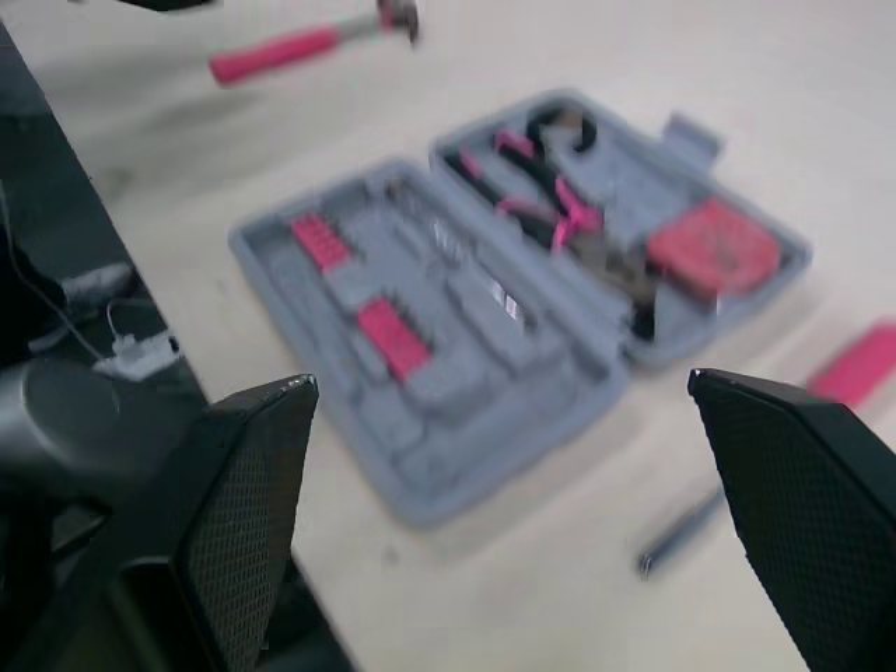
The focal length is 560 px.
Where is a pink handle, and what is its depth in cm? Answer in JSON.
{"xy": [234, 66], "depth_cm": 43.1}
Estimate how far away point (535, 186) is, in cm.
33.5
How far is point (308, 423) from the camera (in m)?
0.100
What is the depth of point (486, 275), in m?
0.287
